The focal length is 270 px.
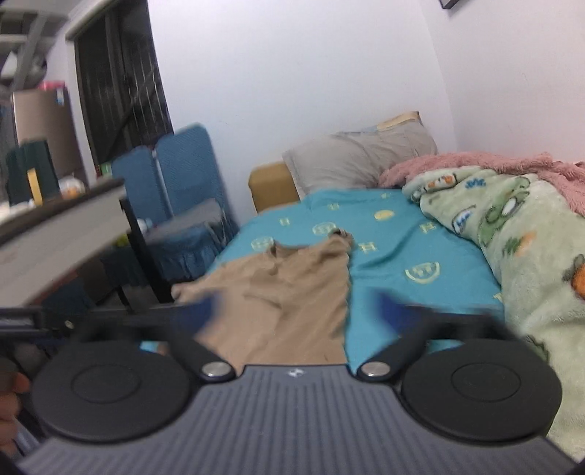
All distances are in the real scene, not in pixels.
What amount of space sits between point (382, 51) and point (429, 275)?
118.3 cm

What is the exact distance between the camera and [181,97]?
1.360 meters

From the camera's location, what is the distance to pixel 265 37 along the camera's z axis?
118.1 centimetres

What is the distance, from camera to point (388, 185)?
1058mm

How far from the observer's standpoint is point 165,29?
1.196 m

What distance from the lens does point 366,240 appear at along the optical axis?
71.2cm

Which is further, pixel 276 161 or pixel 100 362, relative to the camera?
pixel 276 161

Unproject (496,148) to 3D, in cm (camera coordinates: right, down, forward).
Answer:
(80.4, -31.2, 85.0)

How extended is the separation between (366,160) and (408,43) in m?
0.716

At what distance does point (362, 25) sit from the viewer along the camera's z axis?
3.582 ft

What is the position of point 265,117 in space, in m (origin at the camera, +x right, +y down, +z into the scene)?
(-0.163, -0.565, 1.344)

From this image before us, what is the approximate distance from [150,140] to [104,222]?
104.1 cm

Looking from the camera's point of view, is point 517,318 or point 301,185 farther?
point 301,185

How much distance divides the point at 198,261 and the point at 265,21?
4.231ft

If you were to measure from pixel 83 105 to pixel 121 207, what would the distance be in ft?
5.204

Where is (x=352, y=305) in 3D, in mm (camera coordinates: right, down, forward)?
(101, 146, 477)

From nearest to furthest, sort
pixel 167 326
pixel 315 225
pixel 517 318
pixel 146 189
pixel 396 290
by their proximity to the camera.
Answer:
pixel 167 326
pixel 517 318
pixel 396 290
pixel 315 225
pixel 146 189

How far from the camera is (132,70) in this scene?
4.674 ft

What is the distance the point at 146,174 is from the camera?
1.481 metres

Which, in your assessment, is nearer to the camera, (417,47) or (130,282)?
(417,47)

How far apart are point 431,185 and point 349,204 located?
349mm

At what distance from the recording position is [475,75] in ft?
2.669

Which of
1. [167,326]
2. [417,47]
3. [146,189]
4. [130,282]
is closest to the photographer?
[167,326]
